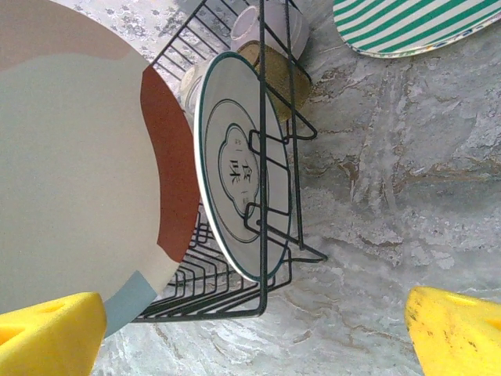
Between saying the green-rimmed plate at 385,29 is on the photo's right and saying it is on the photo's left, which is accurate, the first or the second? The first
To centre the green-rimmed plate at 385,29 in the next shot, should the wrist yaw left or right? Right
